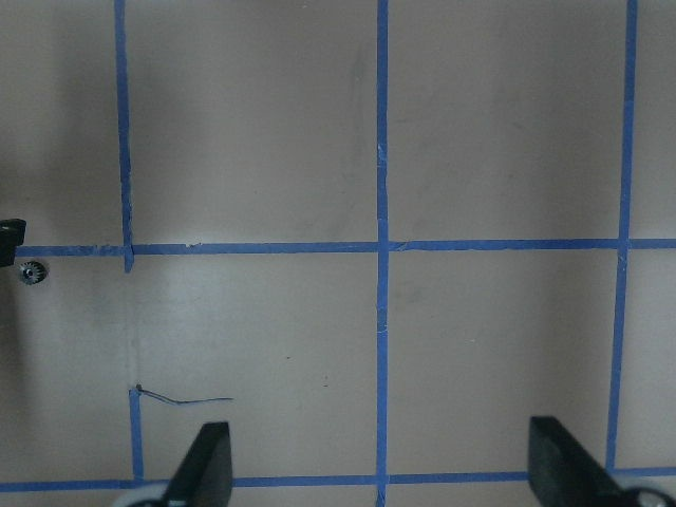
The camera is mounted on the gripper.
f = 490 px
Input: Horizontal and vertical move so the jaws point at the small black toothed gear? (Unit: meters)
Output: 0.310m to the left / 0.005m up
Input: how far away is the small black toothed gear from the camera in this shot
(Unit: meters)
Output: 0.473m
